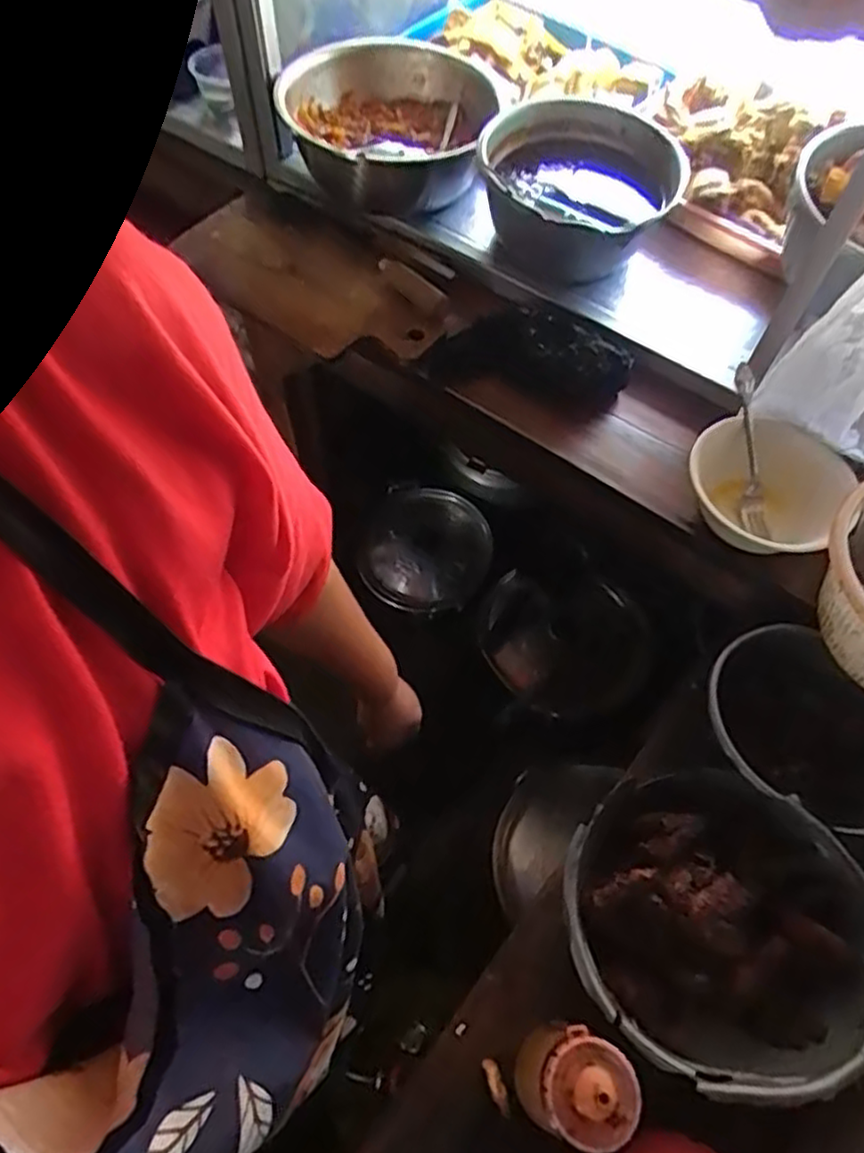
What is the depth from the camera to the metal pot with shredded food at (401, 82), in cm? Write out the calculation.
Opposite edges: (273, 105), (501, 105)
Physical size parallel to the image plane: about 28.6 cm
Size in pixels = 501 - 273 = 228 px
Focal length: about 700 px
Distance = focal length * physical size / size in pixels = 700 * 28.6 / 228 = 87.8 cm
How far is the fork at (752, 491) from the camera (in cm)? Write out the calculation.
Opposite edges: (739, 364), (757, 536)
Physical size parallel to the image plane: about 17.2 cm
Size in pixels = sqrt((757 - 739)^2 + (536 - 364)^2) = 173 px
Distance = focal length * physical size / size in pixels = 700 * 17.2 / 173 = 69.6 cm
